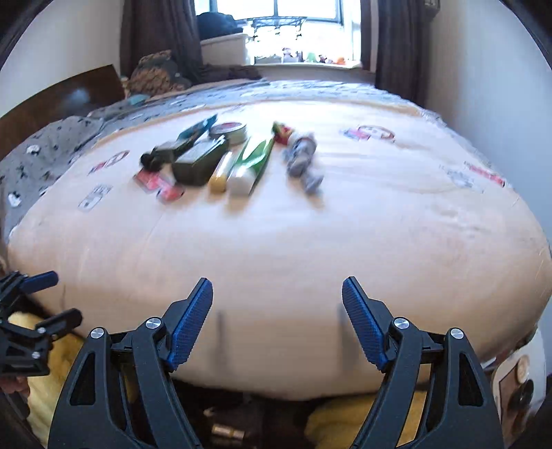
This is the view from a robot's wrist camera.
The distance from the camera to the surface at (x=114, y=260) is 16.6 cm.
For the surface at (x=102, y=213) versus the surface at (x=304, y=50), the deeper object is the surface at (x=304, y=50).
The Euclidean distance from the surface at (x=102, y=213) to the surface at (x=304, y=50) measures 246.1 cm.
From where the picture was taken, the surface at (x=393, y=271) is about 13.9 cm away.
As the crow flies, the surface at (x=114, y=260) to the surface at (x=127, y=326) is 7.3 cm.
